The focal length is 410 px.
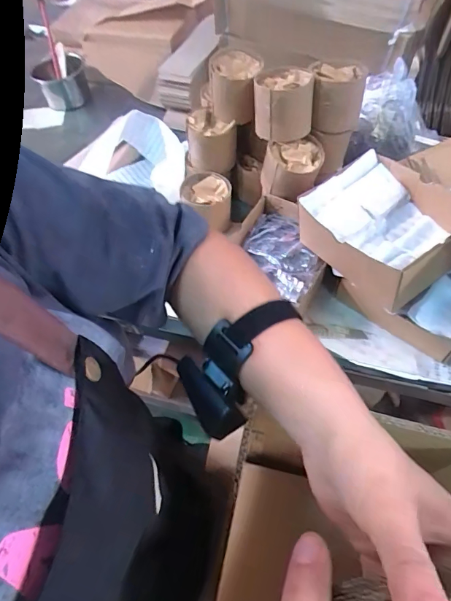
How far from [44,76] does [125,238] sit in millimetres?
927

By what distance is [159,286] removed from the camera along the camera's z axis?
1.064ft

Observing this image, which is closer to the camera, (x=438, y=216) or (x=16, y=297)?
(x=16, y=297)

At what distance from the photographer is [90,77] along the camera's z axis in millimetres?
1047

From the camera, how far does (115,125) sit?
902mm

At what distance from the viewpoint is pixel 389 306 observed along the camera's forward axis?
578 millimetres

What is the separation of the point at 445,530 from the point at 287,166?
57.0 cm

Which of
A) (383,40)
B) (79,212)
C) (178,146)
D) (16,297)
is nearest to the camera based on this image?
(16,297)

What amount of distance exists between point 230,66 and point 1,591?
756mm

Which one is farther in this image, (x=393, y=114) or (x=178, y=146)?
(x=178, y=146)

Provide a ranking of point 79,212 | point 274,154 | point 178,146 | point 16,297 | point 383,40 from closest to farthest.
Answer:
point 16,297 < point 79,212 < point 274,154 < point 383,40 < point 178,146

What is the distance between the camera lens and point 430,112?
0.851 m

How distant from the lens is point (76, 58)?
3.373 feet

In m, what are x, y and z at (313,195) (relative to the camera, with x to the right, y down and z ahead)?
(0.131, -0.156, 0.617)

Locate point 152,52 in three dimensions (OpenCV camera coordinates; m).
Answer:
(-0.191, -0.651, 1.086)

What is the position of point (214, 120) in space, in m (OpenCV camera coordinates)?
(-0.021, -0.327, 0.751)

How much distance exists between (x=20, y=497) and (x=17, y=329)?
3.14 inches

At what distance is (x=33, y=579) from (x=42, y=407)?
7.7 cm

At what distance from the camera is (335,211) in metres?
0.616

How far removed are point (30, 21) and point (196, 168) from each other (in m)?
0.956

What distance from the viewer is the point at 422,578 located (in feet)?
0.568

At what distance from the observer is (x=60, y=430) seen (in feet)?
0.675

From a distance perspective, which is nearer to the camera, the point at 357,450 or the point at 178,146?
the point at 357,450
